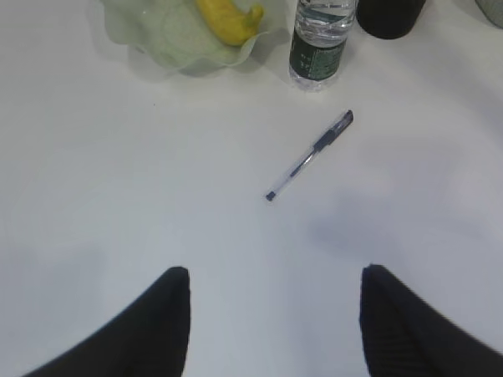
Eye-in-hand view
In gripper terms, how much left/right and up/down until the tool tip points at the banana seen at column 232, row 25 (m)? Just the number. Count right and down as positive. (-0.046, -0.076)
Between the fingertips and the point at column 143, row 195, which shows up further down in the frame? The fingertips.
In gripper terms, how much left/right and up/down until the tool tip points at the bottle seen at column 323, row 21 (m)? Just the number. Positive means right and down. (0.051, -0.079)
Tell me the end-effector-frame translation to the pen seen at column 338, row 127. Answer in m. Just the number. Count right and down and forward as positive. (0.079, 0.035, 0.374)
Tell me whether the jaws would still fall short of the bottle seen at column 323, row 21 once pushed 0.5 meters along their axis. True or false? False.
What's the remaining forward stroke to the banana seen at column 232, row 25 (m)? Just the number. 0.413
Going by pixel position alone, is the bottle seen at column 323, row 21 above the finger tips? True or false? True.
